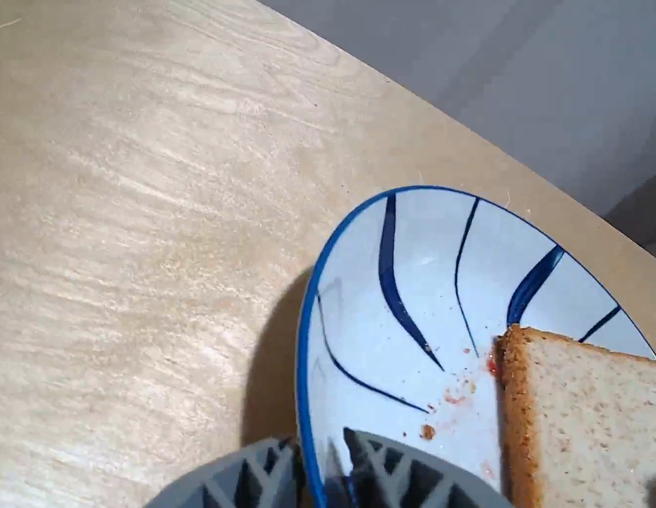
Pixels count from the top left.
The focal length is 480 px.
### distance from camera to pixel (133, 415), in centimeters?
Maybe 11.7 cm.

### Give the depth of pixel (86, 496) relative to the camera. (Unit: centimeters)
The depth is 10.0 cm.

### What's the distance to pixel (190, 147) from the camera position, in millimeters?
Looks like 188 mm.

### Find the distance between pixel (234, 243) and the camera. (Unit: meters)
Roughly 0.170 m.

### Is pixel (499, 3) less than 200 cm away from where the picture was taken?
yes

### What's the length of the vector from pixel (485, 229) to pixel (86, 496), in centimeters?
It's about 16.0 cm.

